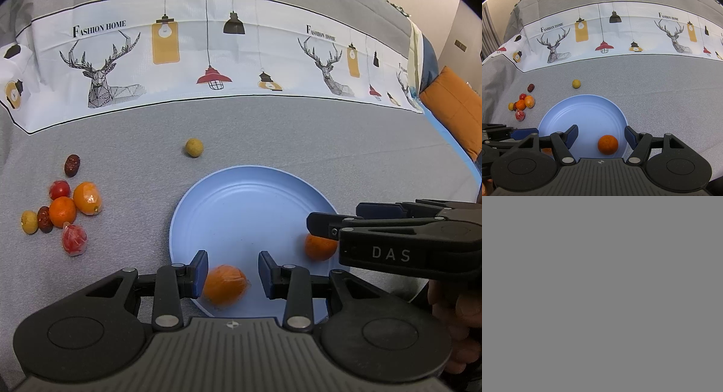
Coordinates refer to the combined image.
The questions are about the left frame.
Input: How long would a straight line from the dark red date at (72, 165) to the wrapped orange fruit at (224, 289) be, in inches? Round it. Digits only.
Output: 10
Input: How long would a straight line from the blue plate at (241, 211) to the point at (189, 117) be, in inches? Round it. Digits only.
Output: 8
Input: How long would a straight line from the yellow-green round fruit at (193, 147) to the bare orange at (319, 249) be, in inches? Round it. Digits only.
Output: 8
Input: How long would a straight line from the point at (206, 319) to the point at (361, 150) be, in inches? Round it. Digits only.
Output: 18
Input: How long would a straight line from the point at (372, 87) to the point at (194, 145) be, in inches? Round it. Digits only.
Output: 31
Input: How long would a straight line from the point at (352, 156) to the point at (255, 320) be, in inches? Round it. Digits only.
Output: 16
